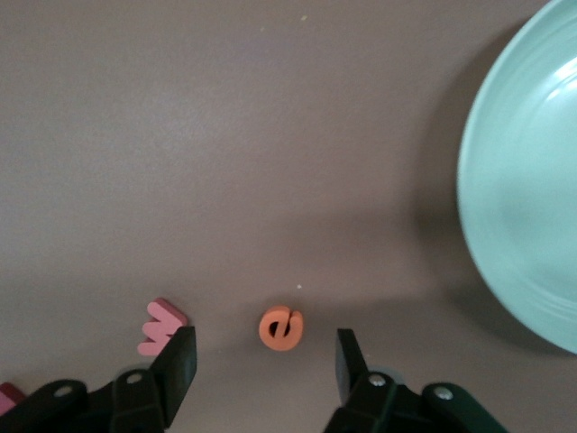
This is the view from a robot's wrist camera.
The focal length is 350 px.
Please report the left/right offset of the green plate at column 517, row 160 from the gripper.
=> That's 0.132 m right.
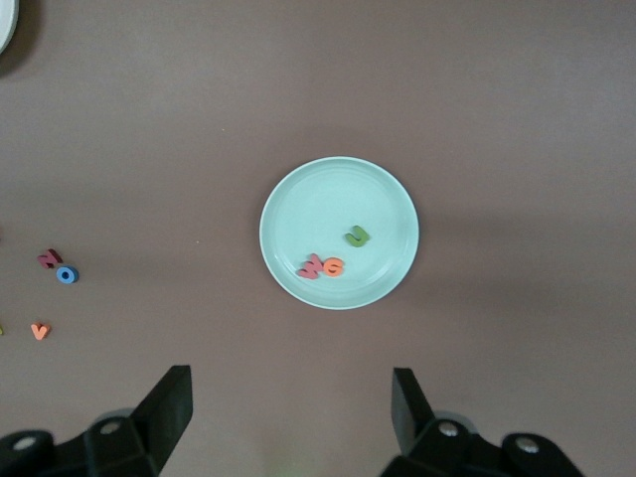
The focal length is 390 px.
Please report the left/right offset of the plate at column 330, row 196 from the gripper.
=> That's 0.026 m right.
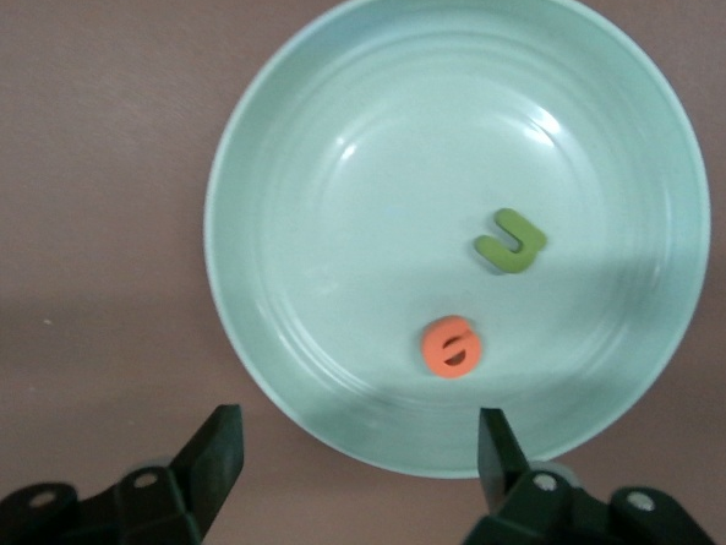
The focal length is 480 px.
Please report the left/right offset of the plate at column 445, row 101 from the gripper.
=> That's 0.032 m right.
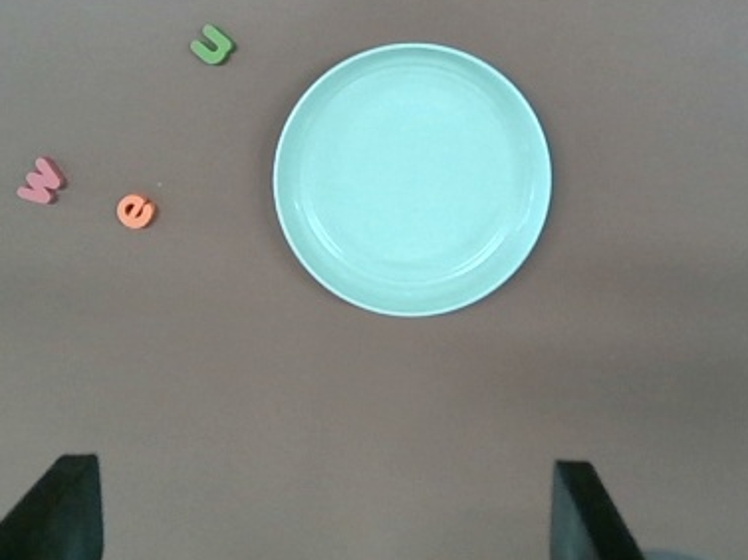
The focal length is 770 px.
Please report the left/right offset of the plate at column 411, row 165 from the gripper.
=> That's 0.035 m right.
